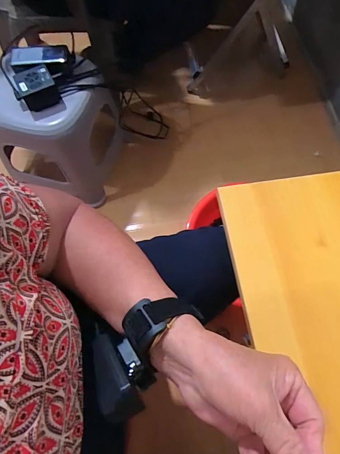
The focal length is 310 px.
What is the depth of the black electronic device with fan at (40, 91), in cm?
66.3
